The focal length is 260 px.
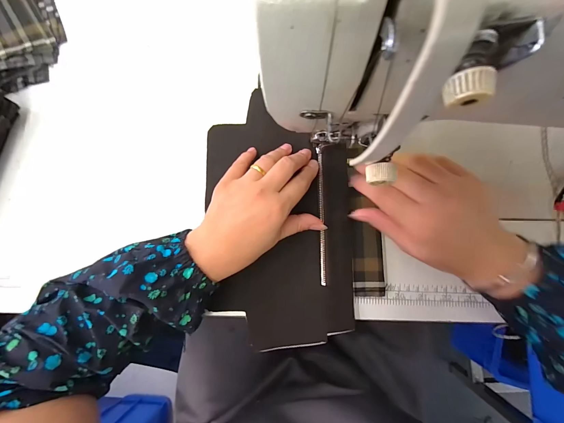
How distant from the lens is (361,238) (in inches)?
11.41

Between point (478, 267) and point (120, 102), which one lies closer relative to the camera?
point (478, 267)

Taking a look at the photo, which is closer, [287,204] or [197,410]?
[287,204]

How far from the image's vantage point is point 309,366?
1.273 feet

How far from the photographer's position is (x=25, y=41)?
0.320 metres

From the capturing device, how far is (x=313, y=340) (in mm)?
282

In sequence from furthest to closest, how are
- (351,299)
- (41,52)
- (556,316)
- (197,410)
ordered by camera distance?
(197,410)
(41,52)
(351,299)
(556,316)

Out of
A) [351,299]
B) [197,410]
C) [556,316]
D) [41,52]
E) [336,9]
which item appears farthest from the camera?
[197,410]

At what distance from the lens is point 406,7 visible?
8.9cm

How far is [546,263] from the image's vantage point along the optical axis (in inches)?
8.21

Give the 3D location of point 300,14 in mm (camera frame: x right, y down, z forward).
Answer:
(7, -71, 93)

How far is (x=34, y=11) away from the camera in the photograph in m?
0.331

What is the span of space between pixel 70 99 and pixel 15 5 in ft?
0.401

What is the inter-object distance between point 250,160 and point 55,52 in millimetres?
298

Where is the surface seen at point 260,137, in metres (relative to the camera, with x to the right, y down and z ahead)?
(-0.028, -0.095, 0.331)

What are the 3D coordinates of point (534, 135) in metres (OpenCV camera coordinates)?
(0.290, -0.087, 0.297)

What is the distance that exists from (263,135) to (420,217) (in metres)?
0.209

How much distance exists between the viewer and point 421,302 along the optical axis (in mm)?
284

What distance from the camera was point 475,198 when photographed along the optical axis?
20.4cm

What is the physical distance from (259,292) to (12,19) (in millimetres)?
461

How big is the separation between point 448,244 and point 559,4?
0.169 meters

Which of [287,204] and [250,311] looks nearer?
[287,204]

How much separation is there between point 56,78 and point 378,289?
480 mm
